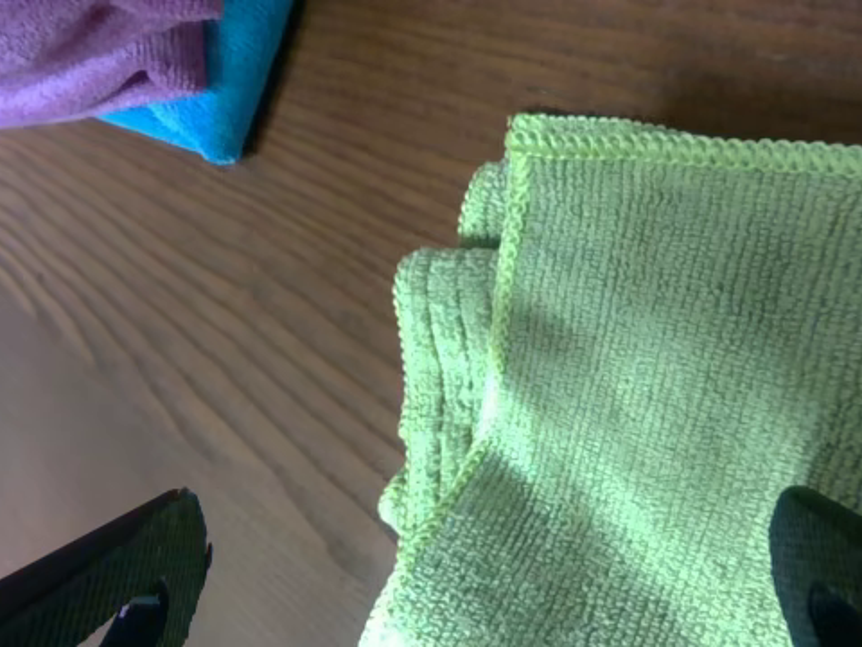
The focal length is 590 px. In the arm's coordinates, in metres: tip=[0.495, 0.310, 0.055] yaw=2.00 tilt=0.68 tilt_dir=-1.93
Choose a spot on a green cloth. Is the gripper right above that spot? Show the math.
Green cloth: at (737, 320)
Where the gripper would land: (563, 486)
Offset right in the picture ≈ 0.036 m
Offset up in the picture ≈ 0.035 m
Picture right, in the arm's axes = (cos(yaw), sin(yaw)) = (cos(2.00), sin(2.00)) = (-0.416, 0.909)
Picture up, in the arm's axes = (-sin(yaw), cos(yaw)) = (-0.909, -0.416)
Move = offset right × picture right + offset up × picture up = 0.036 × (-0.416, 0.909) + 0.035 × (-0.909, -0.416) = (-0.047, 0.018) m
Goal = tip + move = (0.495, 0.310) + (-0.047, 0.018) = (0.448, 0.328) m
Length of the move = √((-0.047)² + 0.018²) = 0.050 m
Lined up (within 0.02 m)? 0.050 ≥ 0.02, so no
